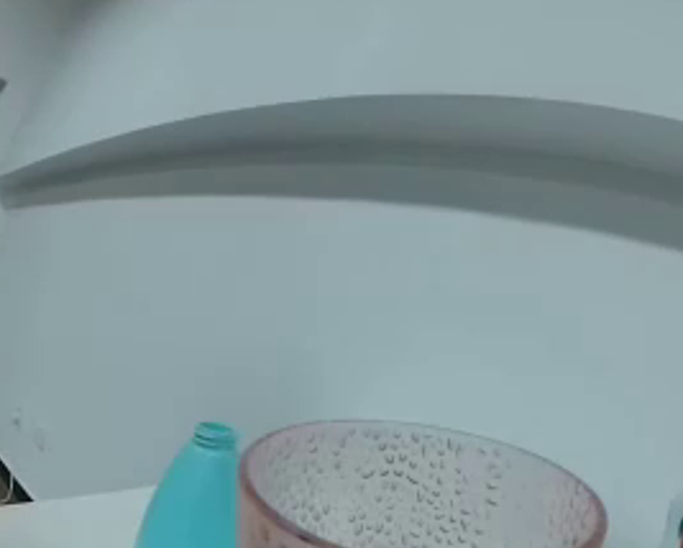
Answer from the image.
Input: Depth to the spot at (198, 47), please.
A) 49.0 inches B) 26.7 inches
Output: A)
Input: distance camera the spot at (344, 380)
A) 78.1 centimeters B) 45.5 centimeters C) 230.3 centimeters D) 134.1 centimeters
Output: A)
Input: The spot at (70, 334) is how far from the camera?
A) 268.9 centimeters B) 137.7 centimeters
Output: B)
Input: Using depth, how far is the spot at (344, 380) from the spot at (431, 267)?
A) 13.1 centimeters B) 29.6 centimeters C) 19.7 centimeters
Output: B)
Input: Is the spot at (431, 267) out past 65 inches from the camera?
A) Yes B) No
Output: B)
